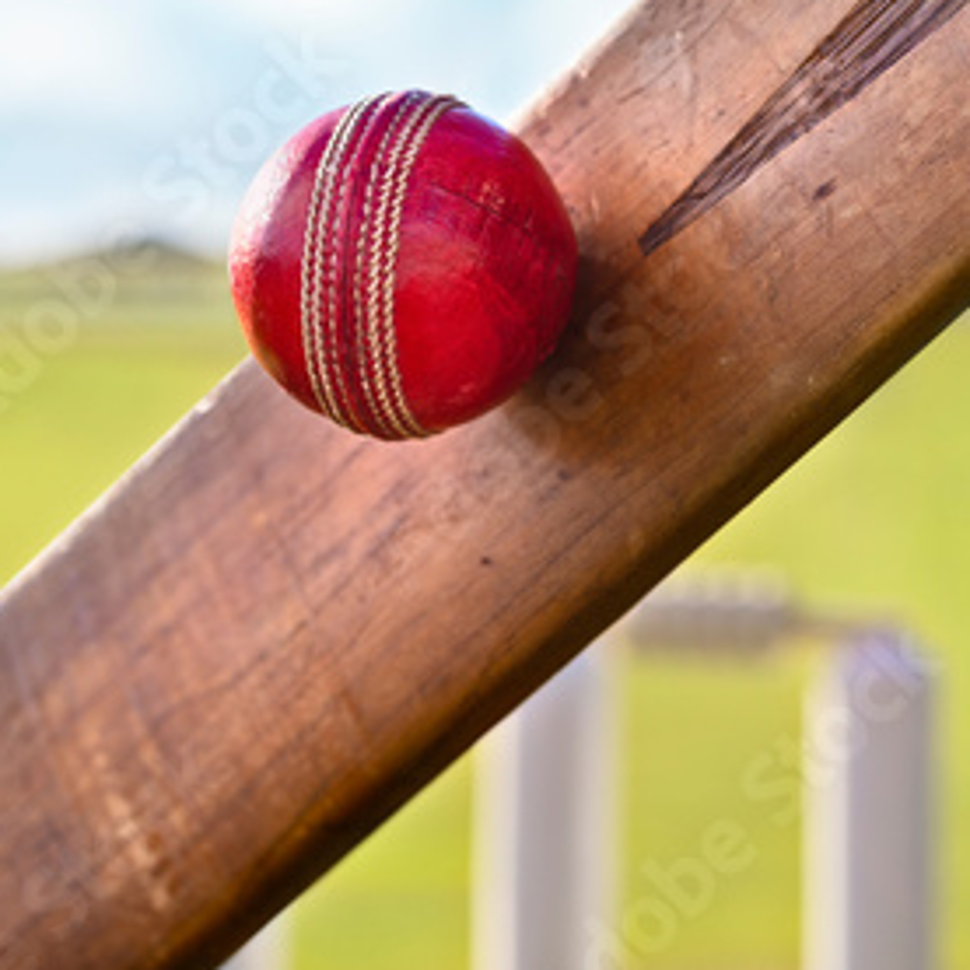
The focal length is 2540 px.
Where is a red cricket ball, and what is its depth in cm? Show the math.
Position in the image: (400, 264)
Edges: (250, 341), (555, 190)
Size in pixels = √((555 - 250)² + (341 - 190)²) = 340 px
Physical size ≈ 7.1 cm
Distance = focal length · physical size / size in pixels = 2540 · 7.1 / 340 = 53.0 cm
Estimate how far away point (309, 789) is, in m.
0.572
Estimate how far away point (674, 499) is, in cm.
55.1
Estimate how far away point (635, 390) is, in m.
0.555
